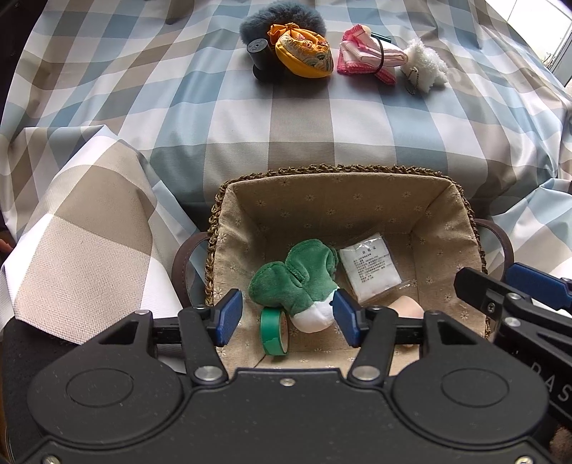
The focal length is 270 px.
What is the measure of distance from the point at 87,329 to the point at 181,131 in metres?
0.227

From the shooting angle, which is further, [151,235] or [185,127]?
[185,127]

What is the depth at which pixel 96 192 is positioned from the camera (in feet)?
0.445

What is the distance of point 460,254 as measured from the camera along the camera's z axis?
0.216 m

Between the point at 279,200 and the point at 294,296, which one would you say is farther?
the point at 279,200

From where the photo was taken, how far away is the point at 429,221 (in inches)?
10.10

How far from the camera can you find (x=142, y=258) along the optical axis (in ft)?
0.432

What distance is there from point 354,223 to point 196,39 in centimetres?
38.3

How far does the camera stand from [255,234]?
0.875 ft

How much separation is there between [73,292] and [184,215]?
0.551ft

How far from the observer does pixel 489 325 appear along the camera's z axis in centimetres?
17.3

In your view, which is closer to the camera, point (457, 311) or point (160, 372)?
point (160, 372)

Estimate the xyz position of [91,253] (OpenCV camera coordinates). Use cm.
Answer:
(-9.9, 1.1, 10.9)

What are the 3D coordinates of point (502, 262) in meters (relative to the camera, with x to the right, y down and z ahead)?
(0.227, 0.031, 0.215)

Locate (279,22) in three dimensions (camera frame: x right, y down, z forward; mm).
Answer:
(-10, -252, 248)

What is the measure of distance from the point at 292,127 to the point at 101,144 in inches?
7.13

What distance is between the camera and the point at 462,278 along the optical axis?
0.117 metres

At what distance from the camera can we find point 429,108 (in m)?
0.267

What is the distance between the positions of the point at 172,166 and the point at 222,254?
111mm

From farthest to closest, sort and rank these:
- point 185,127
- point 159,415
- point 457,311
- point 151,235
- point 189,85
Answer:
point 189,85 > point 185,127 > point 457,311 > point 151,235 > point 159,415

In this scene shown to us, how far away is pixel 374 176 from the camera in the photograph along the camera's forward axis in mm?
226

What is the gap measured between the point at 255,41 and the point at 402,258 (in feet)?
0.963

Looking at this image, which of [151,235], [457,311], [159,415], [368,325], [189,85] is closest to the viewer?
[159,415]
